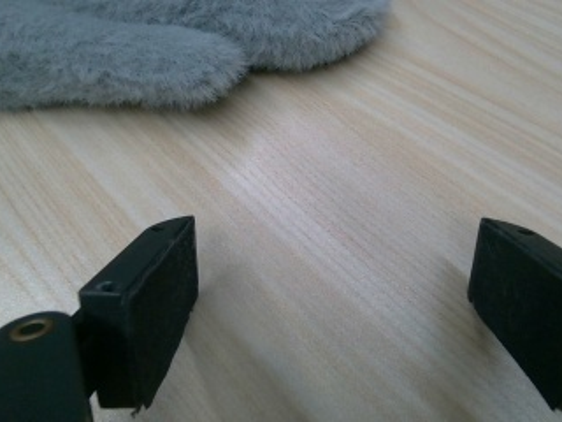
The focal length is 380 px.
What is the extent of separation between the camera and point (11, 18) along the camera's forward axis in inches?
5.37

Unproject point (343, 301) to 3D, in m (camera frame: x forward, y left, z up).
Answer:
(0.103, -0.017, -0.025)

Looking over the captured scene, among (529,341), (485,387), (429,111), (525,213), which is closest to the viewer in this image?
(529,341)

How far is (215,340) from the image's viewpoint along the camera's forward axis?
10.0 cm

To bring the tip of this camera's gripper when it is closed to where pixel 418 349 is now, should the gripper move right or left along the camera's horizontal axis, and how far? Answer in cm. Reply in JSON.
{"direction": "right", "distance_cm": 2.2}

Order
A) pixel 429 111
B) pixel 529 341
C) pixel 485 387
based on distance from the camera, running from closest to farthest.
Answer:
pixel 529 341 < pixel 485 387 < pixel 429 111

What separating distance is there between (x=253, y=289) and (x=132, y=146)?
0.07 m

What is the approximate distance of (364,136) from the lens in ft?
0.43

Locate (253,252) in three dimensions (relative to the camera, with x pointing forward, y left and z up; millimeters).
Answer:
(111, 8, -12)

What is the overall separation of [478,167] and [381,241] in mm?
44

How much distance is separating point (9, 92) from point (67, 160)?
1.43 inches

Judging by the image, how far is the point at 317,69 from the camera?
148 mm

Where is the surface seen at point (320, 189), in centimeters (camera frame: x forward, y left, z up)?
(12.1, -1.3, 0.7)

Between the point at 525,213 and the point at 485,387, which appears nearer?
the point at 485,387

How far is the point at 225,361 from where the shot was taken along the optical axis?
97 millimetres

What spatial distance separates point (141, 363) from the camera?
64 millimetres

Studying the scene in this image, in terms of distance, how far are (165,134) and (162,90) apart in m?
0.01

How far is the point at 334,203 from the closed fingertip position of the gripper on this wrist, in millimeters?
12

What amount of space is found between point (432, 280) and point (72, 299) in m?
0.10

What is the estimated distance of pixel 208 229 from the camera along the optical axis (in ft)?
0.38

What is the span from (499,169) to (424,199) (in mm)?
29

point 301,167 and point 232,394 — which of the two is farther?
point 301,167

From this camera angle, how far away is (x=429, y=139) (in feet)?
0.42

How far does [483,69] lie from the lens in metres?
0.15

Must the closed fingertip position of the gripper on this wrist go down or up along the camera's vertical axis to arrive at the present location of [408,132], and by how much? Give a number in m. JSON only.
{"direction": "up", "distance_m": 0.034}

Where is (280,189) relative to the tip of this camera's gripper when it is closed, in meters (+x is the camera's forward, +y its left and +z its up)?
(0.010, 0.014, 0.013)

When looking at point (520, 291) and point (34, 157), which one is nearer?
point (520, 291)
